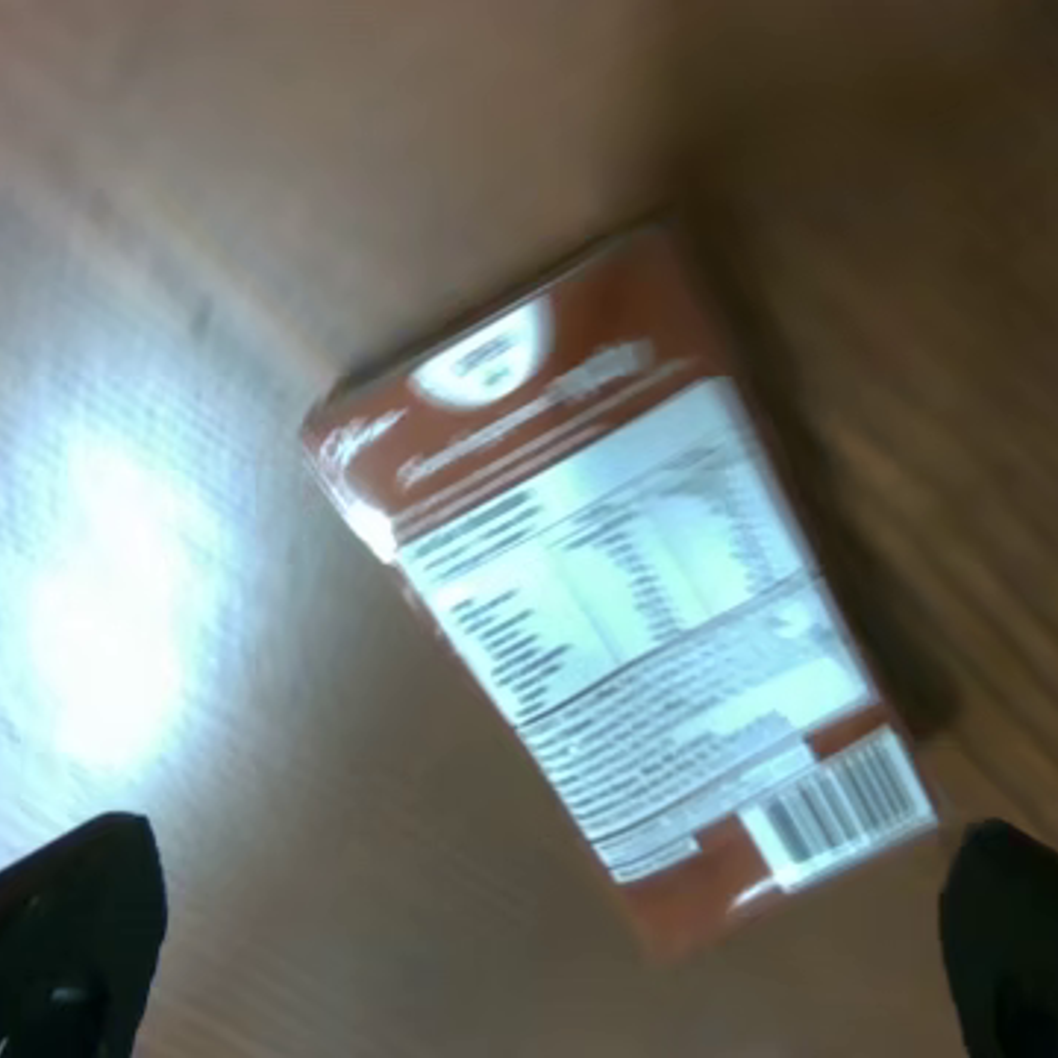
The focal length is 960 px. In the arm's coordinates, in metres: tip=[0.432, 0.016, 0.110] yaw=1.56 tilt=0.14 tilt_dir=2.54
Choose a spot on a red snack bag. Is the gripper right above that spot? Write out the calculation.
Red snack bag: pixel (548, 471)
Going straight down, the gripper lands at: (504, 542)
Gap right in the image ≈ 0.008 m
Gap up in the image ≈ 0.014 m
Image right, in the arm's axes = (cos(yaw), sin(yaw)) = (cos(1.56), sin(1.56)) = (0.011, 1.000)
Image up, in the arm's axes = (-sin(yaw), cos(yaw)) = (-1.000, 0.011)
Move = gap right × image right + gap up × image up = 0.008 × (0.011, 1.000) + 0.014 × (-1.000, 0.011) = (-0.014, 0.008) m
New position = tip + move = (0.432, 0.016) + (-0.014, 0.008) = (0.418, 0.024) m
Length of the move = √((-0.014)² + 0.008²) = 0.016 m
Lined up (within 0.02 m)? 0.016 < 0.02, so yes
